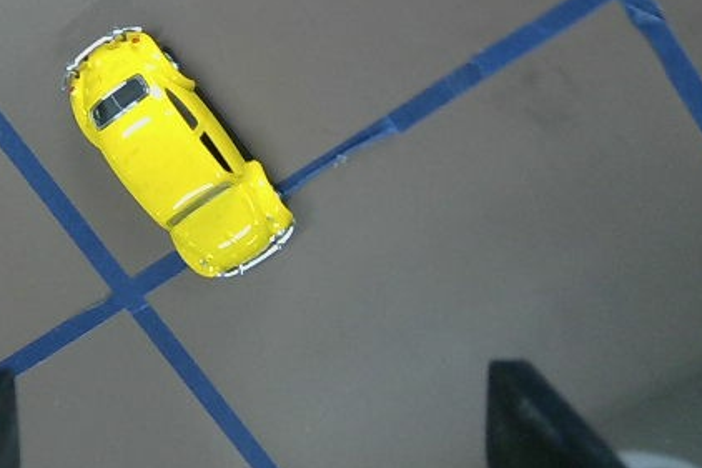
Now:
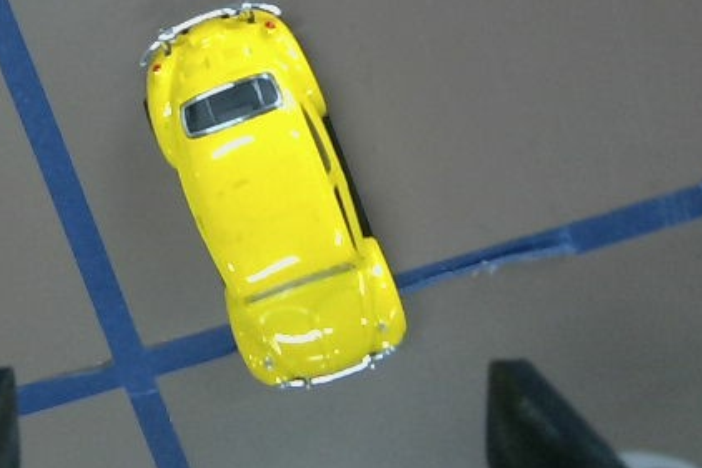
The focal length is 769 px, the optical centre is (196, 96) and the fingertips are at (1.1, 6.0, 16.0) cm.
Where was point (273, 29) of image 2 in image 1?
[138, 42]
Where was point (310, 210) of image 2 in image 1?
[186, 155]
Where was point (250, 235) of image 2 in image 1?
[153, 182]
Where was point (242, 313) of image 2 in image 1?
[175, 235]
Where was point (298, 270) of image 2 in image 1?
[196, 196]
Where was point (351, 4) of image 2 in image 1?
[192, 8]
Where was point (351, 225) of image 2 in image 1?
[226, 156]
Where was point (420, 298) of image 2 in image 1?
[305, 192]
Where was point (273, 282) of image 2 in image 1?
[183, 208]
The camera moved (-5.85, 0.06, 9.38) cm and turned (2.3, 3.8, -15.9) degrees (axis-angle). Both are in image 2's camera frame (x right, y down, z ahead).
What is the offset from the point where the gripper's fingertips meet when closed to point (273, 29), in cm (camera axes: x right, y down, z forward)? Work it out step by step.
In image 1: (138, 42)
Lens distortion: small
With the camera's turn undone = (138, 42) rotated by (-2.3, -3.8, 15.9) degrees = (100, 51)
Shift in x = 100 - 273 = -173 px
Pixels from centre = 100 - 196 = -96 px
Depth = (focal length * move right - pixels from centre * move ahead) / shift = (769 * (-5.85) - (-96) * 9.38) / (-173) = (-4498.65 - (-900.48)) / (-173) = -3598.17 / (-173) = 20.8 cm
Right of the camera = (x - centre x) * depth / focal length = (273 - 196) * 20.8 / 769 = 2.1 cm
Down from the camera = (y - centre y) * depth / focal length = (29 - 96) * 20.8 / 769 = -1.8 cm
Offset = (right, down, depth) - fingertips = (2.1, -1.8, 20.8) - (1.1, 6.0, 16.0) = (1.0, -7.8, 4.8) cm
Between the fingers? no
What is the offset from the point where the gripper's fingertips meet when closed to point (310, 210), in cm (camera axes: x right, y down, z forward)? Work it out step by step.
In image 1: (186, 155)
Lens distortion: small
With the camera's turn undone = (186, 155) rotated by (-2.3, -3.8, 15.9) degrees = (115, 174)
Shift in x = 115 - 310 = -195 px
Pixels from centre = 115 - 196 = -81 px
Depth = (focal length * move right - pixels from centre * move ahead) / shift = (769 * (-5.85) - (-81) * 9.38) / (-195) = (-4498.65 - (-759.78)) / (-195) = -3738.87 / (-195) = 19.2 cm
Right of the camera = (x - centre x) * depth / focal length = (310 - 196) * 19.2 / 769 = 2.8 cm
Down from the camera = (y - centre y) * depth / focal length = (210 - 96) * 19.2 / 769 = 2.8 cm
Offset = (right, down, depth) - fingertips = (2.8, 2.8, 19.2) - (1.1, 6.0, 16.0) = (1.7, -3.2, 3.2) cm
Between the fingers? no
